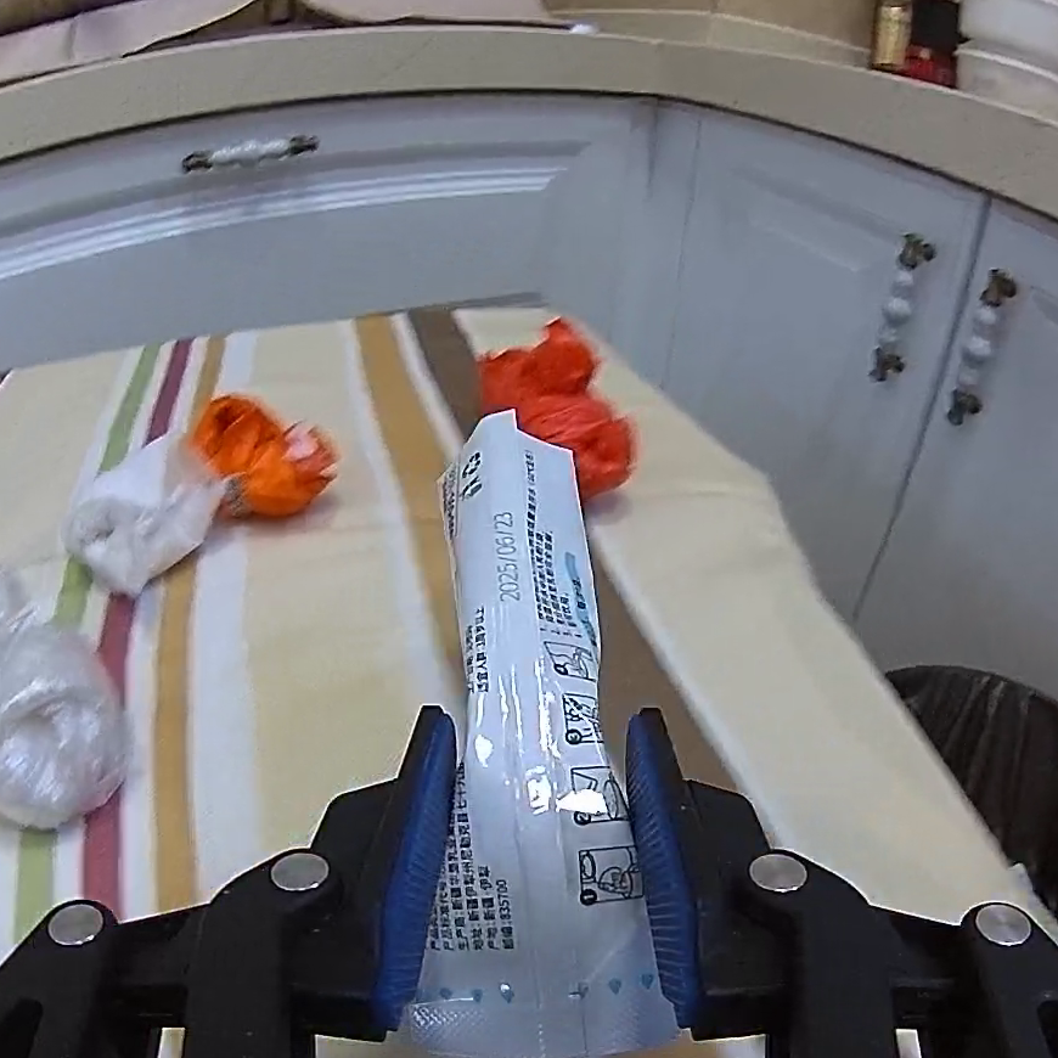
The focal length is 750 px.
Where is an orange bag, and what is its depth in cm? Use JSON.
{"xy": [274, 467], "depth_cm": 24.7}
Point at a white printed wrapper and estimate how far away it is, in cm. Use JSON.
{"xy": [538, 939], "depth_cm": 10.3}
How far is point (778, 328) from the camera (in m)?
0.638
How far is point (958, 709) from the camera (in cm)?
45.3
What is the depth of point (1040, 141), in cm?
33.1
